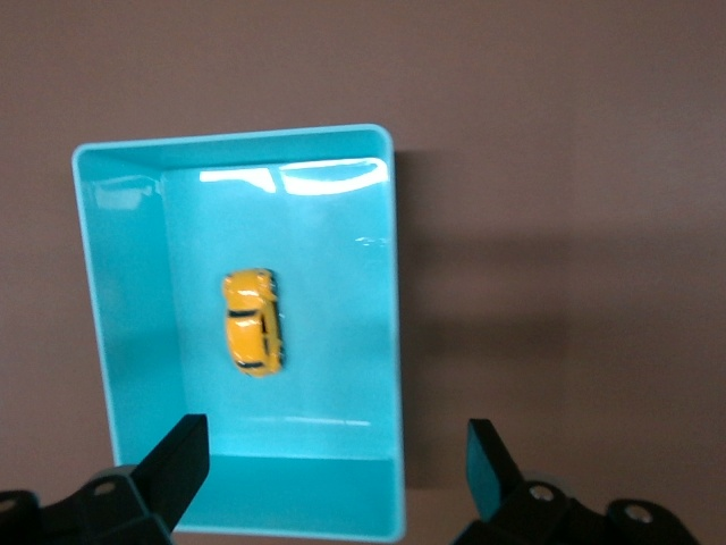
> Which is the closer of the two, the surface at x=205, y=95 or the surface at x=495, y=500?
surface at x=495, y=500
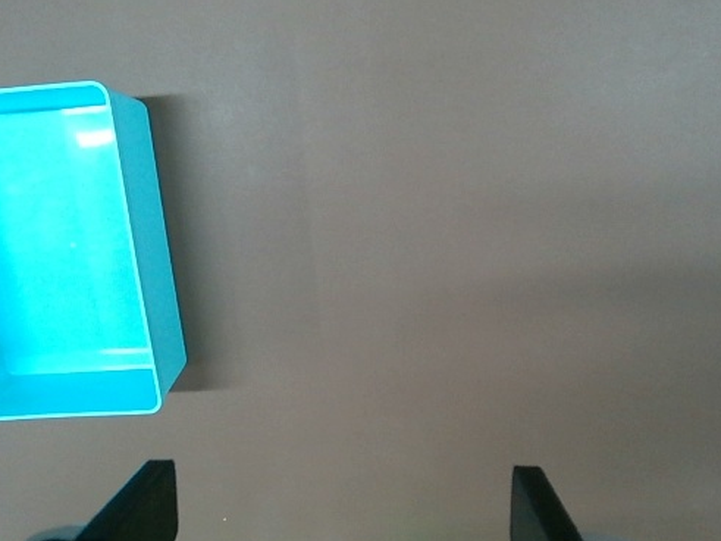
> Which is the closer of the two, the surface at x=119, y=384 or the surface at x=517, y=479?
surface at x=517, y=479
